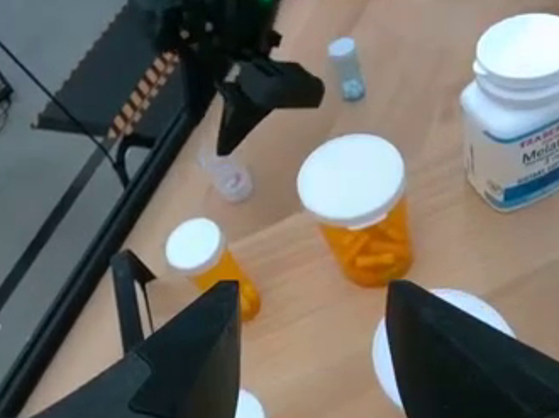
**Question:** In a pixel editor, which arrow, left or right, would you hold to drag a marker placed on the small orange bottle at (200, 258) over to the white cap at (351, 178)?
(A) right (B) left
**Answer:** A

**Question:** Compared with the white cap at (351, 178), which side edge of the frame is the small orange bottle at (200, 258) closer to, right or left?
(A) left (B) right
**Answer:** A

